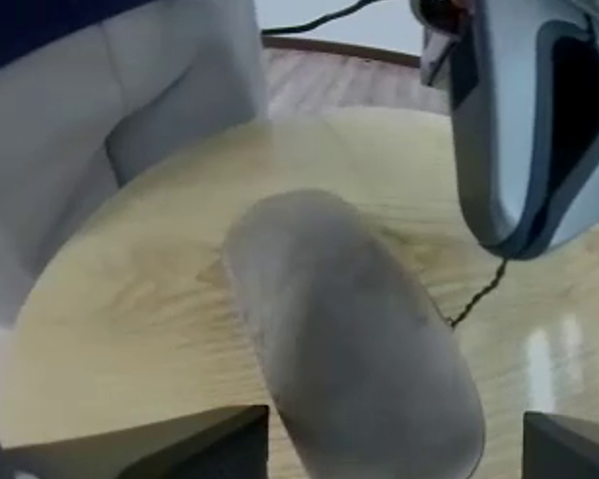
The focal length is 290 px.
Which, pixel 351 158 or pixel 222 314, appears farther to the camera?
pixel 351 158

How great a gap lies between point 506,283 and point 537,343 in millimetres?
47

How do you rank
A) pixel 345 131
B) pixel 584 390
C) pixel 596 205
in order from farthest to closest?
1. pixel 345 131
2. pixel 584 390
3. pixel 596 205

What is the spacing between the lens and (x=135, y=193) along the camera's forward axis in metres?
0.26

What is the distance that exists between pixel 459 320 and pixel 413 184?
0.12 metres

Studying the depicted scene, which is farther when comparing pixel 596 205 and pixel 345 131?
pixel 345 131

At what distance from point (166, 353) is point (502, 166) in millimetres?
203

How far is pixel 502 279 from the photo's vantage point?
6.57 inches

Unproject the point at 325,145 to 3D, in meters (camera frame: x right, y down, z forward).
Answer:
(0.022, -0.088, 0.273)

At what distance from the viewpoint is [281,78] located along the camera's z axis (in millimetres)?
2093

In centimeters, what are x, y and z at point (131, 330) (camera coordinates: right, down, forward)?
(-11.2, 5.5, 18.6)

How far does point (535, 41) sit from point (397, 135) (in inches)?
7.55

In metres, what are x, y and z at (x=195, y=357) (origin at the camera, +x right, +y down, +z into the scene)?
(-0.065, 0.068, 0.173)

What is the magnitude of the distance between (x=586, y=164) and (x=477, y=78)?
0.193ft

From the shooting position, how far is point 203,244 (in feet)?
0.73

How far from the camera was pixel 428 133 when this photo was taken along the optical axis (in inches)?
10.91

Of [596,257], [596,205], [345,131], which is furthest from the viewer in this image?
[345,131]

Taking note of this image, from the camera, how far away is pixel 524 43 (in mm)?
86

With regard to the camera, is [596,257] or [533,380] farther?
[596,257]

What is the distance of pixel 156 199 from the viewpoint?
10.02 inches

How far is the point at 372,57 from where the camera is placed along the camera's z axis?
2.13 metres

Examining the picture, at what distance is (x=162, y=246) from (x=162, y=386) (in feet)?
0.33

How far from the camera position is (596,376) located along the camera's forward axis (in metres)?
0.11
